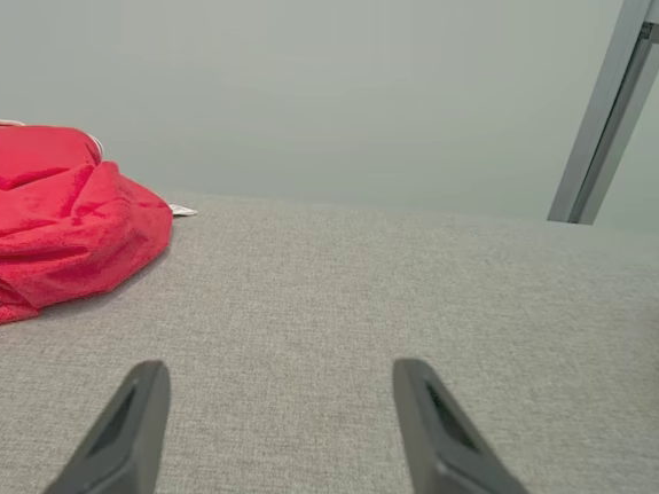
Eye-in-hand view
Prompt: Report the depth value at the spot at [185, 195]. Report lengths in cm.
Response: about 43.7 cm

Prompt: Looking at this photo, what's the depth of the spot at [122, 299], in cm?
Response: about 28.3 cm

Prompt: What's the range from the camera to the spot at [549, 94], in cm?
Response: about 69.6 cm

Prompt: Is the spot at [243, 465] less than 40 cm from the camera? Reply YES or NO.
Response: YES

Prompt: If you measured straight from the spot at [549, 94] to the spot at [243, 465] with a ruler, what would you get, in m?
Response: about 0.628 m

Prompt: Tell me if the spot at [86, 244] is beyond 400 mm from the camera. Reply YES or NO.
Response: NO

